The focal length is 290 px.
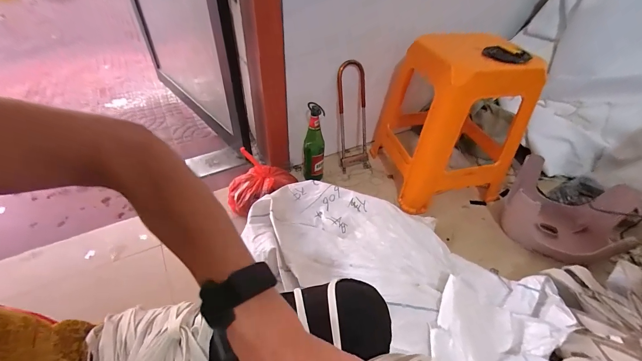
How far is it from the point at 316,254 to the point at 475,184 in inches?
22.60

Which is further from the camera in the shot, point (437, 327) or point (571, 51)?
point (571, 51)

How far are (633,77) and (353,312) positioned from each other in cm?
138.8

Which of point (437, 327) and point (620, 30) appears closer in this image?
point (437, 327)

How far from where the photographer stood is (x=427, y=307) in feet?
2.270

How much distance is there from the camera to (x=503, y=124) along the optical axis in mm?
1090

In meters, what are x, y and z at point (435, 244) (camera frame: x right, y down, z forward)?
(0.307, 0.172, 0.788)

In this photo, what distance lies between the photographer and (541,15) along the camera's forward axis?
1.199m

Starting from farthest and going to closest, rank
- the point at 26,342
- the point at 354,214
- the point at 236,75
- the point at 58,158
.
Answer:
1. the point at 236,75
2. the point at 354,214
3. the point at 26,342
4. the point at 58,158

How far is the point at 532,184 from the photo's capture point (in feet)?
3.199

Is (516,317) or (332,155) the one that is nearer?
(516,317)

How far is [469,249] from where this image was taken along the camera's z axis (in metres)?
0.942

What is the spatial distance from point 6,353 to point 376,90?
1.306 m

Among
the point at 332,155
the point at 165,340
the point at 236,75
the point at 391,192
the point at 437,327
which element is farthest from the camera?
the point at 332,155

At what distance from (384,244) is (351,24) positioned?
23.08 inches

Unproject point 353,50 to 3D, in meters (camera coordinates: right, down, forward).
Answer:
(0.108, -0.435, 0.983)

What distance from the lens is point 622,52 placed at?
1.038 m

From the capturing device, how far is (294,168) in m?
1.088

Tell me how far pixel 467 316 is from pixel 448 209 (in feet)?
1.189

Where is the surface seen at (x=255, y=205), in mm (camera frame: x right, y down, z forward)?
(-174, 67, 778)

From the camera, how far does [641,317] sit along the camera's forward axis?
1.969 ft

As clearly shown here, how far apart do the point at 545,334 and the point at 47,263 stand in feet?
3.989

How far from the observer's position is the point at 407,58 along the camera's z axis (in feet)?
3.091
